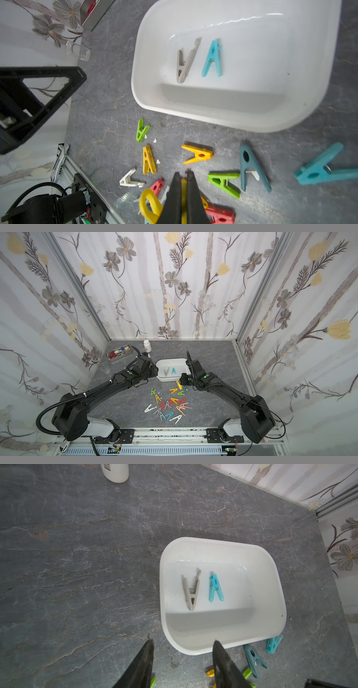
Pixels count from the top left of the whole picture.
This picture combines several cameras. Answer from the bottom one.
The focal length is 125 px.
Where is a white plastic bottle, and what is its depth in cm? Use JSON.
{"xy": [118, 472], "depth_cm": 23.6}
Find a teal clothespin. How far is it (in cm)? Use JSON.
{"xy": [215, 588], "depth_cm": 26.6}
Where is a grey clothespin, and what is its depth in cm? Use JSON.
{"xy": [190, 592], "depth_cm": 24.4}
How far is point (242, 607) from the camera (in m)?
0.284
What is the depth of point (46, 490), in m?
0.210
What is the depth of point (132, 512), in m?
0.252
